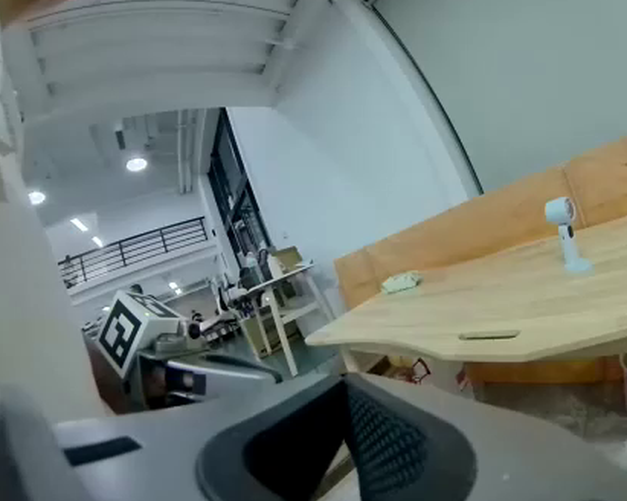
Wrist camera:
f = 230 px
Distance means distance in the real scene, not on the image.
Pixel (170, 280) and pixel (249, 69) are 5.4 m apart.
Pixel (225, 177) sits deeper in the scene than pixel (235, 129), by 2.1 m.
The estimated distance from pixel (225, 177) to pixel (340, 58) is 4.5 m.
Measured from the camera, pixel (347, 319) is 0.9 m away.
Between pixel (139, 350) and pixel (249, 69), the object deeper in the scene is pixel (249, 69).
